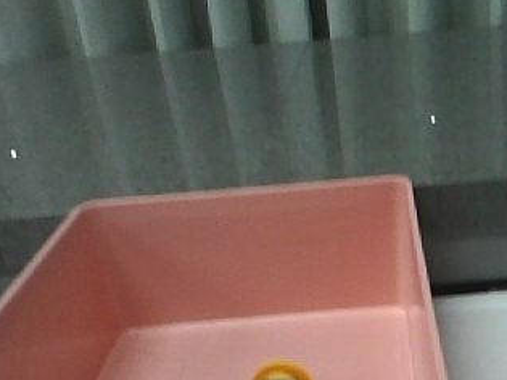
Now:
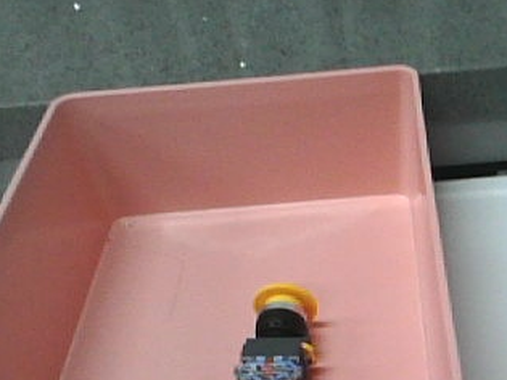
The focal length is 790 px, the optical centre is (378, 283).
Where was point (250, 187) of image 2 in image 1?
[254, 295]
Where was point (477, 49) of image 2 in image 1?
[465, 169]
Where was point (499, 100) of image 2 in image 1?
[487, 213]
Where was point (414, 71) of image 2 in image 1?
[407, 180]
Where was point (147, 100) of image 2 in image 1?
[163, 209]
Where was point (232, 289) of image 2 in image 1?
out of view
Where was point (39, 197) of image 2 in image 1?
[54, 284]
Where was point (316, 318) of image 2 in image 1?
out of view
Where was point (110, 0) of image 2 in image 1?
[136, 145]
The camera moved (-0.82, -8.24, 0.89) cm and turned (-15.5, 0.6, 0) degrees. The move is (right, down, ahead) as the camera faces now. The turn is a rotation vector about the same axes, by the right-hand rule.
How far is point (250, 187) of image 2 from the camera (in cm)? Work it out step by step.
In image 1: (254, 295)
Lens distortion: small
Without the rotation = (254, 295) rotated by (15.5, -0.6, 0) degrees = (241, 77)
Parallax in y = 77 - 187 = -110 px
Pixels from centre = 77 - 283 = -206 px
Depth = (focal length * move down - pixels from centre * move ahead) / parallax = (790 * (-8.24) - (-206) * 0.89) / (-110) = (-6509.6 - (-183.34)) / (-110) = -6326.26 / (-110) = 57.5 cm
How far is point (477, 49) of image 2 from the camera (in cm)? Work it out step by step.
In image 1: (465, 169)
Lens distortion: small
Without the rotation = (465, 169) rotated by (15.5, -0.6, 0) degrees = (463, -64)
Parallax in y = -64 - 49 = -113 px
Pixels from centre = -64 - 283 = -347 px
Depth = (focal length * move down - pixels from centre * move ahead) / parallax = (790 * (-8.24) - (-347) * 0.89) / (-113) = (-6509.6 - (-308.83)) / (-113) = -6200.77 / (-113) = 54.9 cm
